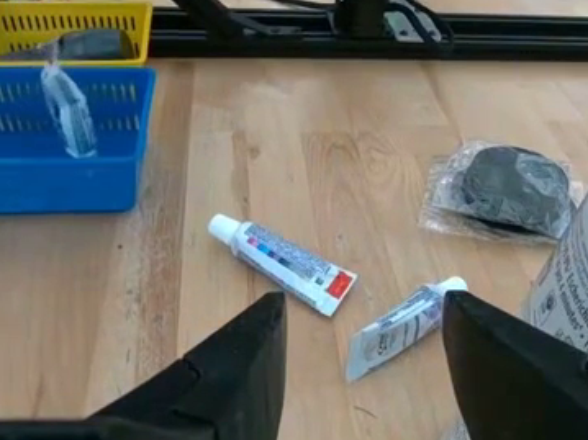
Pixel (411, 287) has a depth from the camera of 0.346 m.
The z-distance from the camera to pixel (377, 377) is 0.299 m.
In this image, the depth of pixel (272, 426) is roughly 0.088 m.
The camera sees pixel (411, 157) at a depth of 0.442 m.
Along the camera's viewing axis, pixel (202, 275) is 0.344 m out.
